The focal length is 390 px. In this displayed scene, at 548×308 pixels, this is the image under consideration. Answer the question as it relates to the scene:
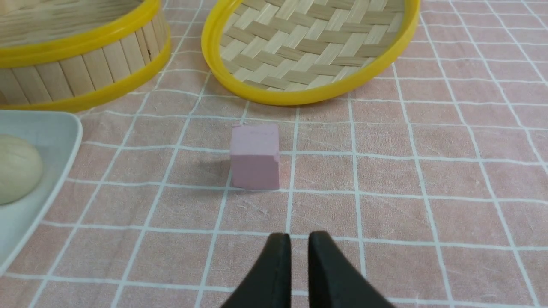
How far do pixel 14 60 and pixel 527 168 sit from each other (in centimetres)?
42.3

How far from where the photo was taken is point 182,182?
0.994 ft

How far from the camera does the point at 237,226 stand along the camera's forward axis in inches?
10.73

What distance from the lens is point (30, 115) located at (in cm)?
33.3

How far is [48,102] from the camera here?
1.168 feet

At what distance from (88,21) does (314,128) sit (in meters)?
0.304

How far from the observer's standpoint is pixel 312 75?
0.381 meters

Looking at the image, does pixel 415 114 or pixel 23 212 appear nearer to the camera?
pixel 23 212

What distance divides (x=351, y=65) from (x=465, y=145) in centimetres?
12.6

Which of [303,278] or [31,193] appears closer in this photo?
[303,278]

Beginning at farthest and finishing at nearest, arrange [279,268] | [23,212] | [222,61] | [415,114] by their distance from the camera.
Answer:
[222,61]
[415,114]
[23,212]
[279,268]

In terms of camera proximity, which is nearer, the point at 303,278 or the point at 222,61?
the point at 303,278

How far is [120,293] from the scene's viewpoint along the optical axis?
237mm

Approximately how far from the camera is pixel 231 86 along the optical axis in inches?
15.02

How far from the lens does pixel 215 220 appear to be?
10.86 inches

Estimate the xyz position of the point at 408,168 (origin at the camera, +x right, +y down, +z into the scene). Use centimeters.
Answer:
(10.0, 0.6, 30.8)

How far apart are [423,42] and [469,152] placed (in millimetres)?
191

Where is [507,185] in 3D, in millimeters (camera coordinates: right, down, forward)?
(168, 18, 291)

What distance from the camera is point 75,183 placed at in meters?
0.305

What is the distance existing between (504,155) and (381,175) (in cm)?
10.3

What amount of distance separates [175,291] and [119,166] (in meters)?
0.129

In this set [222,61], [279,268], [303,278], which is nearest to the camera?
[279,268]

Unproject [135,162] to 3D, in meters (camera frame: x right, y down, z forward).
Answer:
(-0.121, 0.001, 0.320)
